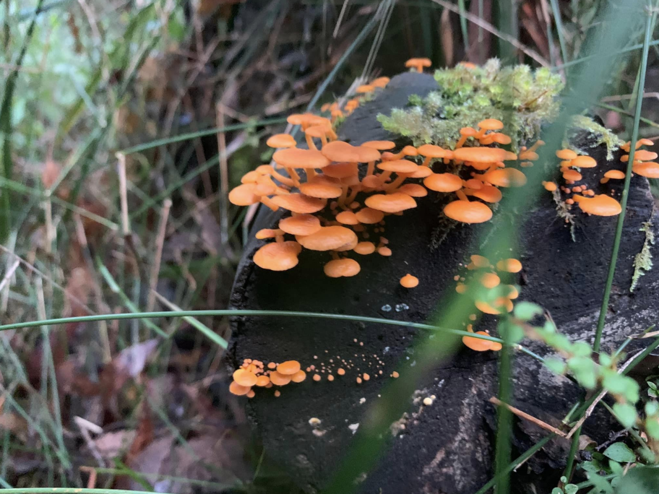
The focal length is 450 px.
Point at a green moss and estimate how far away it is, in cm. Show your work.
Pixel: (479, 103)
Edges: (379, 121), (562, 87)
Size in the image = sqrt((562 - 379)**2 + (121 - 87)**2) = 186 px
True size ~ 6.1 cm
Depth = focal length * true size / size in the image = 450 * 6.1 / 186 = 14.8 cm
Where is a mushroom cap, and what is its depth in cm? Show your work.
Pixel: (327, 238)
Edges: (300, 243), (354, 234)
Size in the image = sqrt((354 - 300)**2 + (243 - 234)**2) = 55 px
True size ~ 1.5 cm
Depth = focal length * true size / size in the image = 450 * 1.5 / 55 = 12.3 cm
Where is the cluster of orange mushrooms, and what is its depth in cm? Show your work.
Pixel: (368, 190)
Edges: (234, 203), (537, 156)
Size in the image = sqrt((537 - 234)**2 + (203 - 156)**2) = 307 px
True size ~ 8.9 cm
Depth = focal length * true size / size in the image = 450 * 8.9 / 307 = 13.0 cm
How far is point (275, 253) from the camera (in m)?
0.131
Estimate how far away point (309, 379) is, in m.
0.146
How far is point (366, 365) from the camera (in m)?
0.146
